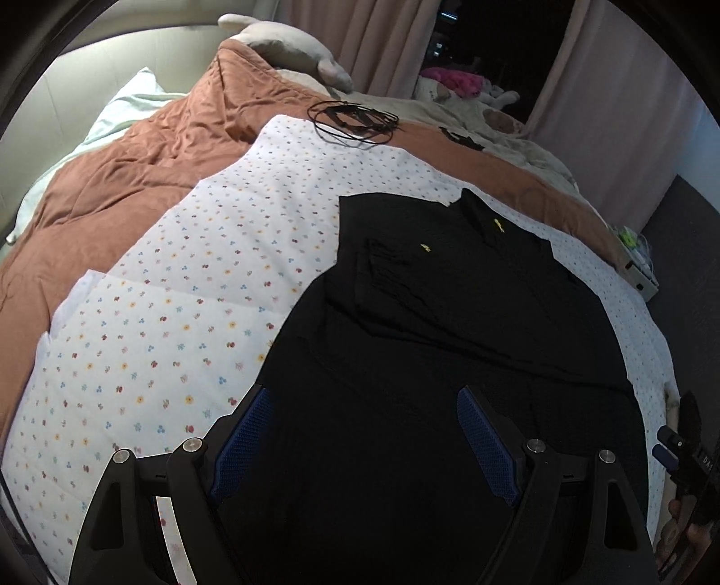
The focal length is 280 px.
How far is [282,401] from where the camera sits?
0.655 feet

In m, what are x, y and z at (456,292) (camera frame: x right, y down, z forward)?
(0.115, -0.025, 0.321)

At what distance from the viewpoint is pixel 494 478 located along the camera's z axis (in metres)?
0.068

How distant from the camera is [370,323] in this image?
0.271 m

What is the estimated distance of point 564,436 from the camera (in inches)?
8.80

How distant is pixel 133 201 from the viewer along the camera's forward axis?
1.090 feet

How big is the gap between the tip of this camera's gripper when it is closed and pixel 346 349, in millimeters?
114

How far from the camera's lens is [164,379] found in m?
0.191

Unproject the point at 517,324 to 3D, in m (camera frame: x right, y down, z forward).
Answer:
(0.200, 0.014, 0.313)

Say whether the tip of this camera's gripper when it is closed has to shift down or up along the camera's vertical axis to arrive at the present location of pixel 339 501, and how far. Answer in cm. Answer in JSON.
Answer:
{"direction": "down", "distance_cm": 9.7}

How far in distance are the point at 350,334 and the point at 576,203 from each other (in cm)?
88.6

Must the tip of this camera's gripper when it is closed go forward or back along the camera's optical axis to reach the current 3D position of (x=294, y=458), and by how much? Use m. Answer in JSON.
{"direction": "forward", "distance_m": 0.044}

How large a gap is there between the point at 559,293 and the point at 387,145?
1.550 ft

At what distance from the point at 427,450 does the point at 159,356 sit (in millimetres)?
246

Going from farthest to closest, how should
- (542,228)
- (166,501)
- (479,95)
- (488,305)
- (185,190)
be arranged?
(479,95), (542,228), (185,190), (488,305), (166,501)

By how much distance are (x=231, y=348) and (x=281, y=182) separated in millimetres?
324

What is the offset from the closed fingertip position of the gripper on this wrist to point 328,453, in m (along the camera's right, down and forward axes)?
(-0.023, 0.067, 0.051)

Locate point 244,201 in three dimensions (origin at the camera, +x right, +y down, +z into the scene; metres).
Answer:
(-0.180, -0.173, 0.379)

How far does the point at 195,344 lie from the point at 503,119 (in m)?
1.615

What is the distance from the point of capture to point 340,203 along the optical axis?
1.348 ft

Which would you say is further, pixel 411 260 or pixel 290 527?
pixel 411 260

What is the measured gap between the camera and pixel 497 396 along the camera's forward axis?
0.244 meters

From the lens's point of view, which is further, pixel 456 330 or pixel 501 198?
pixel 501 198

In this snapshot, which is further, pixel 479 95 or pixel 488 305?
pixel 479 95

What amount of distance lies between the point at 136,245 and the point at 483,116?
1.548m

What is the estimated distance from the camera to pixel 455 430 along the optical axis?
0.211 m

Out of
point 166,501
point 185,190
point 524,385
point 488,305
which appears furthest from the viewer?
point 185,190
